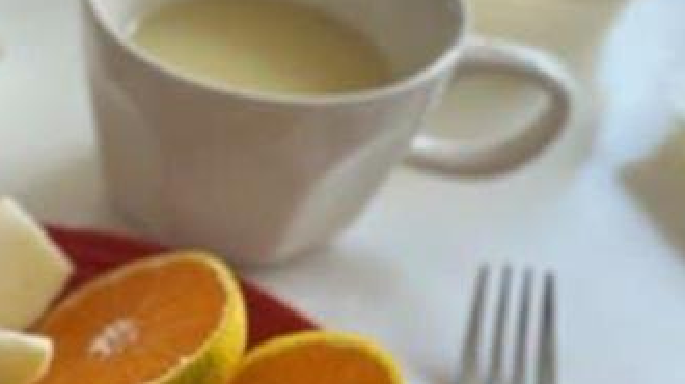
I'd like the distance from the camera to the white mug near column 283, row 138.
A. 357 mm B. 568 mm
B
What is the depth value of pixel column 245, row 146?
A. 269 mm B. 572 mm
B
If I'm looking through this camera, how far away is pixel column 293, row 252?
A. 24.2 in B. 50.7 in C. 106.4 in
A
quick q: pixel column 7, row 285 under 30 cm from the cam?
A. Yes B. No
B
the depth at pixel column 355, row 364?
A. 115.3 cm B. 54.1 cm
B
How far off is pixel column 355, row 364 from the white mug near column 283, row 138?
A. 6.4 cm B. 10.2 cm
A
